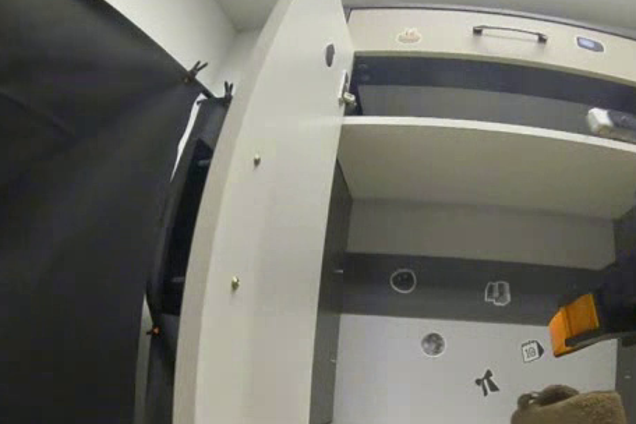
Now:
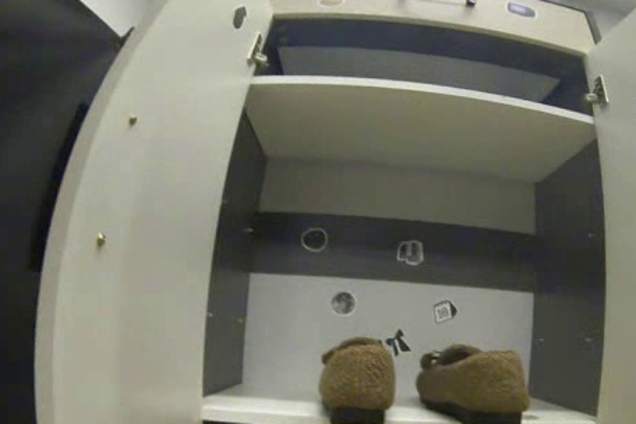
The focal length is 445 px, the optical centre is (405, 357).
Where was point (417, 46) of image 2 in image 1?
[493, 84]
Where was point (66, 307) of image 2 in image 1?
[205, 348]
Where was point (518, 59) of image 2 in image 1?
[591, 95]
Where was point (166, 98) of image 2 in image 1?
[279, 139]
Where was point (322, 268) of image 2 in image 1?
[412, 309]
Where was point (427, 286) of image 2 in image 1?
[514, 327]
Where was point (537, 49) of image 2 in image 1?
[609, 85]
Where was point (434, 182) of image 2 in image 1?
[517, 221]
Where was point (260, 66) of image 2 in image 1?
[348, 105]
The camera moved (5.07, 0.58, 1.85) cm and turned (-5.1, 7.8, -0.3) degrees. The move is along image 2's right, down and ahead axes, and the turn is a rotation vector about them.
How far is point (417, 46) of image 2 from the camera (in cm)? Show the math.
Same point in image 1: (493, 84)
Lens distortion: too large to triangulate
Depth by eye ≈ 56.0 cm
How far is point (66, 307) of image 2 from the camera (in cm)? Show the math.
Same point in image 1: (205, 348)
Lens distortion: too large to triangulate
Depth by eye ≈ 21.0 cm
